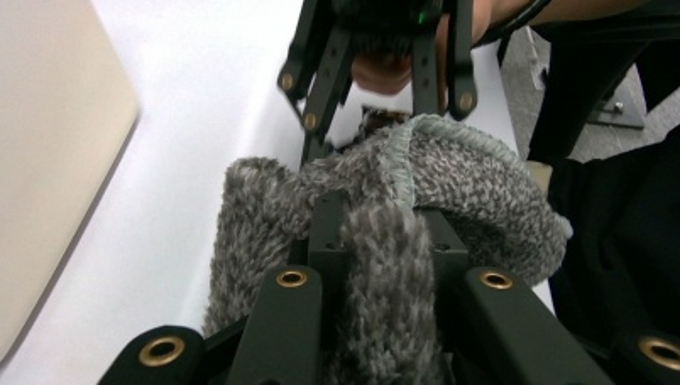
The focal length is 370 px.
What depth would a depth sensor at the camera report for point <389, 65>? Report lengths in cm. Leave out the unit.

21.0

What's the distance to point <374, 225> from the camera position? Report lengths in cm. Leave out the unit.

7.4

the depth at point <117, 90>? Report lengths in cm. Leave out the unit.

28.5

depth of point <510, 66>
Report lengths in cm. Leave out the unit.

143.5

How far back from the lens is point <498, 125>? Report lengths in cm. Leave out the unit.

32.5

